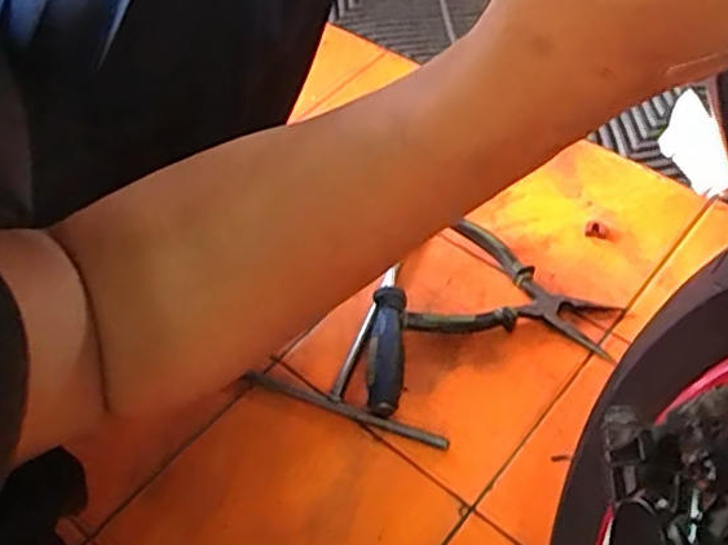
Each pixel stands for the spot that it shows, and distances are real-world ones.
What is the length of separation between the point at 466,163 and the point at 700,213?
60.6 centimetres

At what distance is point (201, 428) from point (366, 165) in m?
0.415

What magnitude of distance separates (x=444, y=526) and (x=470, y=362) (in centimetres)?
14.8

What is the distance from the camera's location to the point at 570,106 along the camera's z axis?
0.652 feet

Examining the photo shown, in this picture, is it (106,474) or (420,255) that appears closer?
(106,474)

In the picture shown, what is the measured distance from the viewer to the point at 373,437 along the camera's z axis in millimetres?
601

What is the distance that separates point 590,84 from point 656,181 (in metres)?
0.627

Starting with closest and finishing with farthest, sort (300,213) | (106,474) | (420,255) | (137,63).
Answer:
(300,213) → (137,63) → (106,474) → (420,255)

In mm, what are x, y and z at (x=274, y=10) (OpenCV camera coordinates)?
(-55, -160, 452)

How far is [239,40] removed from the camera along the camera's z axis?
45.3cm

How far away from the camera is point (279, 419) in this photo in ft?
1.984

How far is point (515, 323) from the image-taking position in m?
0.664

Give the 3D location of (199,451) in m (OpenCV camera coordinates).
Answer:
(-0.129, 0.141, 0.581)

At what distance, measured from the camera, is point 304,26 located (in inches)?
17.87

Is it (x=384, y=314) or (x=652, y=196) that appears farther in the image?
(x=652, y=196)

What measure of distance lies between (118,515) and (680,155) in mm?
556

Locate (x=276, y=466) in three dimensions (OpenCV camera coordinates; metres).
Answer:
(-0.069, 0.153, 0.583)

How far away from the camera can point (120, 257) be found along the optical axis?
0.271 meters

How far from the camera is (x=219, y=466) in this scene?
1.894 ft

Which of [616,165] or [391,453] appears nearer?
[391,453]

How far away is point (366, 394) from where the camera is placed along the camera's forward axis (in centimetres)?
60.5

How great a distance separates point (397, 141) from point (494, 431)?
16.96 inches

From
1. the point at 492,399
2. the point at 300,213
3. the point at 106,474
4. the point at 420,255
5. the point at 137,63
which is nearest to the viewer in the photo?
the point at 300,213
